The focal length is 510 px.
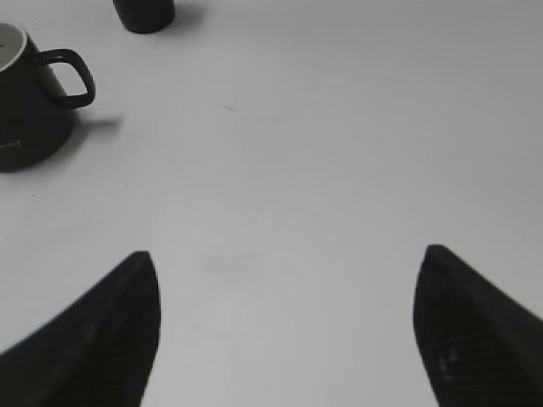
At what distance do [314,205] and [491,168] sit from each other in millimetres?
141

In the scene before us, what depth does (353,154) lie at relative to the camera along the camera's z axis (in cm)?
41.3

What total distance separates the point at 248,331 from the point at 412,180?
169 mm

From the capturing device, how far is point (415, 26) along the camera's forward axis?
50.4 cm

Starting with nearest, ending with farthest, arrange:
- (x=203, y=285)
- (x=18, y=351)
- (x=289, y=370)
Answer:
(x=18, y=351) < (x=289, y=370) < (x=203, y=285)

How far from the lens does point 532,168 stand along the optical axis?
389 mm

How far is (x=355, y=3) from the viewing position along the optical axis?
0.535 meters

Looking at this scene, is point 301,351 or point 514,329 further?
point 301,351

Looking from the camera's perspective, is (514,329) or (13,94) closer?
(514,329)

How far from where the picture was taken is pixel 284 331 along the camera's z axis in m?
0.331

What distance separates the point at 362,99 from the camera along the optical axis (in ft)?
1.473

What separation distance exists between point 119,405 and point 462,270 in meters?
0.071

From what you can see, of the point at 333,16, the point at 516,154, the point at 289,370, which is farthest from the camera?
the point at 333,16

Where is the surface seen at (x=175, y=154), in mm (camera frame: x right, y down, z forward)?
(-80, -41, 429)

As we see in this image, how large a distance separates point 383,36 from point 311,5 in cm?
9.1

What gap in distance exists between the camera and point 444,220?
1.211ft

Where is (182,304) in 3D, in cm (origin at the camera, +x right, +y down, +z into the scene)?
(-5.9, 6.7, 34.8)

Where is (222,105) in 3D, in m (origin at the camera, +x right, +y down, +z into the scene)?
(-0.044, -0.088, 0.459)

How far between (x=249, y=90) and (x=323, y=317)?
0.749ft

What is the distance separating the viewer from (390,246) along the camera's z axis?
0.360m

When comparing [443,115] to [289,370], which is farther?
[443,115]

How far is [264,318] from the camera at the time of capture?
338 mm

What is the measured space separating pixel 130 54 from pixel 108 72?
0.030 metres
